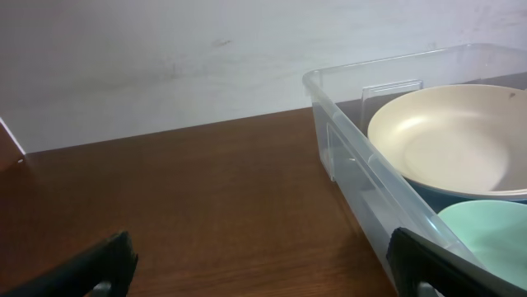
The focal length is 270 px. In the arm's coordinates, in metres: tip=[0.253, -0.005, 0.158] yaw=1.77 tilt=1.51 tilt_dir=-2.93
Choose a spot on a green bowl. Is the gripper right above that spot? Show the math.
Green bowl: pixel (494, 239)
Spot straight below the gripper: below the picture
Offset right in the picture ~ 0.186 m
Offset up in the picture ~ 0.097 m
Picture right, in the arm's axes = (cos(yaw), sin(yaw)) = (cos(1.77), sin(1.77)) = (-0.198, 0.980)
Picture up, in the arm's axes = (-sin(yaw), cos(yaw)) = (-0.980, -0.198)
Move = offset right * picture right + offset up * picture up = 0.186 * (-0.198, 0.980) + 0.097 * (-0.980, -0.198) = (-0.132, 0.163) m
New position = tip + move = (0.253, -0.005) + (-0.132, 0.163) = (0.121, 0.158) m
Length of the move = sqrt((-0.132)**2 + 0.163**2) = 0.210 m
Lined up (within 0.02 m)? 0.210 >= 0.02, so no
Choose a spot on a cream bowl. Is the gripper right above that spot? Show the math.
Cream bowl: pixel (453, 141)
Spot straight below the gripper: below the picture
Offset right in the picture ~ 0.251 m
Offset up in the picture ~ 0.267 m
Picture right, in the arm's axes = (cos(yaw), sin(yaw)) = (cos(1.77), sin(1.77)) = (-0.198, 0.980)
Picture up, in the arm's axes = (-sin(yaw), cos(yaw)) = (-0.980, -0.198)
Move = offset right * picture right + offset up * picture up = 0.251 * (-0.198, 0.980) + 0.267 * (-0.980, -0.198) = (-0.311, 0.193) m
New position = tip + move = (0.253, -0.005) + (-0.311, 0.193) = (-0.058, 0.188) m
Length of the move = sqrt((-0.311)**2 + 0.193**2) = 0.366 m
Lined up (within 0.02 m)? 0.366 >= 0.02, so no
